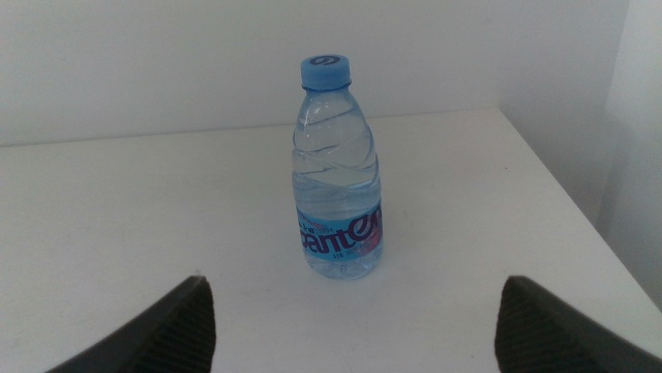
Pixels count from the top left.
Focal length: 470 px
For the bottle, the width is 2.4 in.
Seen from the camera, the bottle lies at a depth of 12.7 in.
